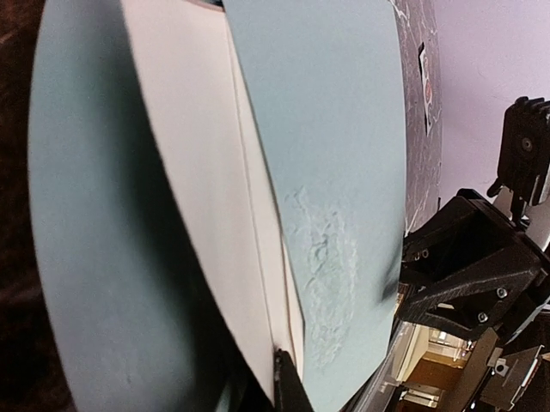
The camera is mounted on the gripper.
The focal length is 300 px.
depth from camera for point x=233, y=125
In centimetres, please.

Somewhere near 6.6cm.

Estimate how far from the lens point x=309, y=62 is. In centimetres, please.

Depth: 8.8cm.

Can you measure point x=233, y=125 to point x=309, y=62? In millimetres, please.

It's about 42mm.

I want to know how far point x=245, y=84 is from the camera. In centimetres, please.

It's roughly 6.8cm from the lens.

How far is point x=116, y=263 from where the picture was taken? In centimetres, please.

Somewhere near 4.9cm.

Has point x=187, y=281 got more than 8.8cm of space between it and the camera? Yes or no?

no

